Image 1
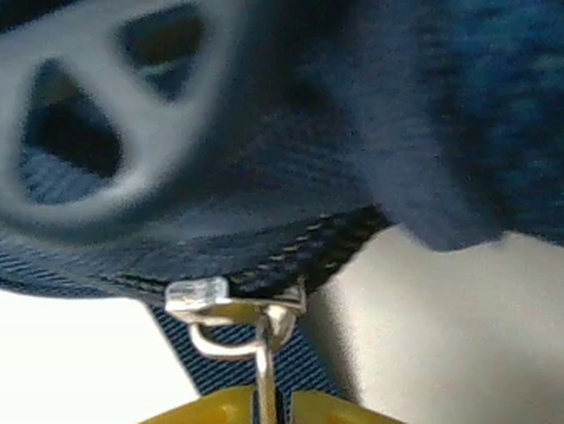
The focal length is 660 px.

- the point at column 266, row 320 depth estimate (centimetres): 8
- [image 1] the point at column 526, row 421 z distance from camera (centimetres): 11
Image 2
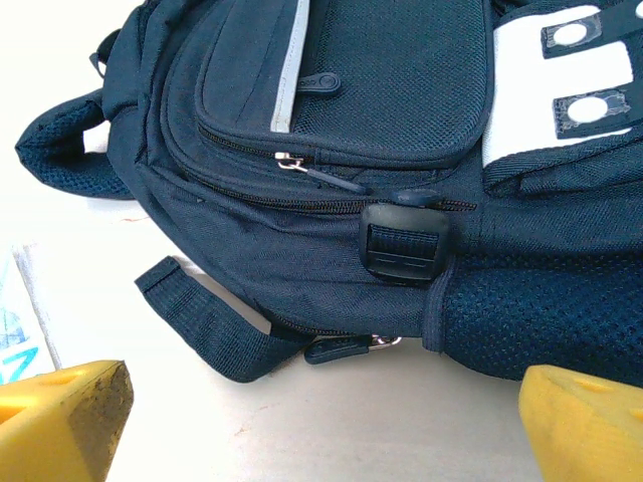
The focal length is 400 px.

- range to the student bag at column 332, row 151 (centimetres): 18
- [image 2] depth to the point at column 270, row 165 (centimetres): 19
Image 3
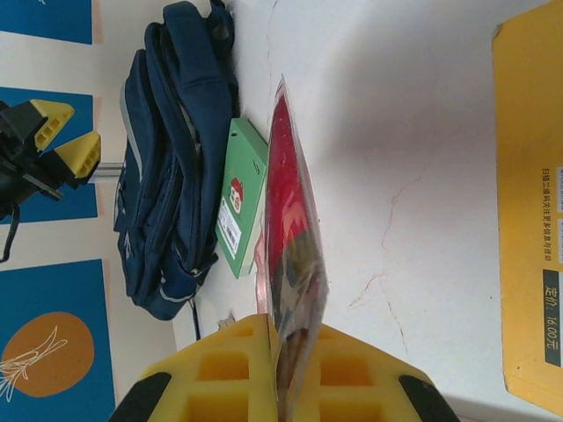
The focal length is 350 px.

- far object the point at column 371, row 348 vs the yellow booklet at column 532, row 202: yellow booklet at column 532, row 202
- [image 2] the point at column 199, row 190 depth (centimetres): 20
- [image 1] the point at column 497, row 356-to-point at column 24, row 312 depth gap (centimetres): 6
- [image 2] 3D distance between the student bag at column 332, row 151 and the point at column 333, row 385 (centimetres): 10
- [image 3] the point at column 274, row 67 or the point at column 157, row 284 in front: point at column 274, row 67
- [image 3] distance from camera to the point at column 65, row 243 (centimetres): 80
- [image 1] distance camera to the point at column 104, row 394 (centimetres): 16
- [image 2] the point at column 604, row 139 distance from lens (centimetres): 16
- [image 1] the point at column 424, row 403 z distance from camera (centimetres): 12
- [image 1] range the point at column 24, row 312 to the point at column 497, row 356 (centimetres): 12
